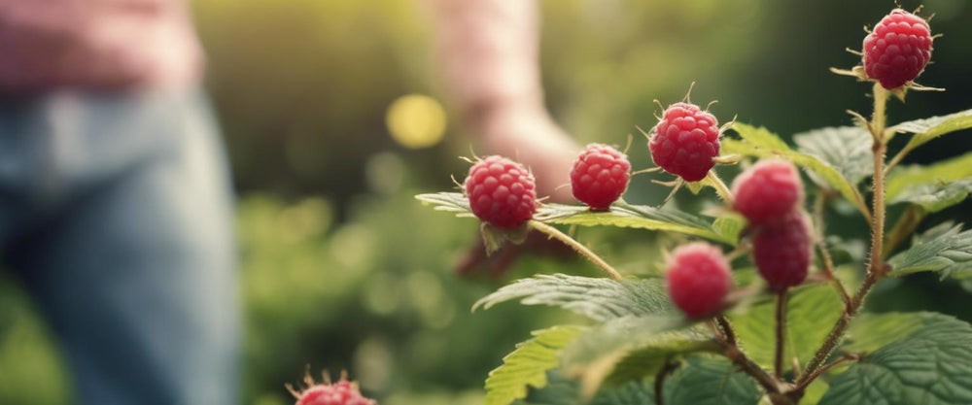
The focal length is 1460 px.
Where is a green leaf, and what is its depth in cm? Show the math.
Location: (587, 295)
Endpoints: (480, 299), (671, 303)
Size in pixels = √((671 - 480)² + (303 - 299)²) = 191 px
True size ≈ 5.4 cm
Distance from the camera = focal length · true size / size in pixels = 1460 · 5.4 / 191 = 41.3 cm
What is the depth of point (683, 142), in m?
0.447
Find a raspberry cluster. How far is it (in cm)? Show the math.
Location: (775, 220)
Endpoints: (762, 160), (789, 286)
Size in pixels = √((789 - 762)² + (286 - 160)²) = 129 px
True size ≈ 3.3 cm
Distance from the camera = focal length · true size / size in pixels = 1460 · 3.3 / 129 = 37.3 cm
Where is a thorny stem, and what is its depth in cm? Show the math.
Location: (876, 246)
Endpoints: (809, 383), (887, 94)
Size in pixels = √((887 - 809)² + (383 - 94)²) = 299 px
True size ≈ 9.1 cm
Distance from the camera = focal length · true size / size in pixels = 1460 · 9.1 / 299 = 44.4 cm
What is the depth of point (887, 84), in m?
0.444
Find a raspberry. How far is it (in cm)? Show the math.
Location: (783, 251)
Endpoints: (775, 290), (793, 210)
Size in pixels = √((793 - 775)² + (290 - 210)²) = 82 px
True size ≈ 2.1 cm
Distance from the camera = focal length · true size / size in pixels = 1460 · 2.1 / 82 = 37.4 cm
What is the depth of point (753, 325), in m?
0.536
